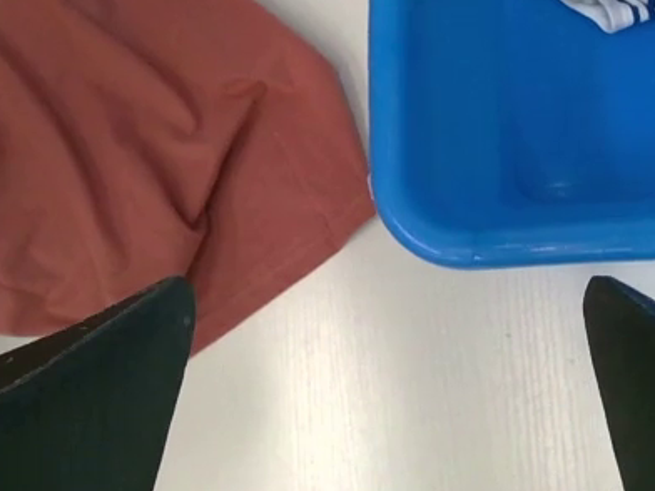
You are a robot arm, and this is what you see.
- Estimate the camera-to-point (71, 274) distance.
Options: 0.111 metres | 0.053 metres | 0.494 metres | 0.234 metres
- 0.494 metres
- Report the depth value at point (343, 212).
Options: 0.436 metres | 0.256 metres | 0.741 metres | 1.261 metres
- 0.436 metres
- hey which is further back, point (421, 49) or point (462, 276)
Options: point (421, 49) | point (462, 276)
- point (462, 276)
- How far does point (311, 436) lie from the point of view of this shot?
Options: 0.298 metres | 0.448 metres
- 0.448 metres
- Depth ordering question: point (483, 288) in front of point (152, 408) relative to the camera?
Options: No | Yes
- No
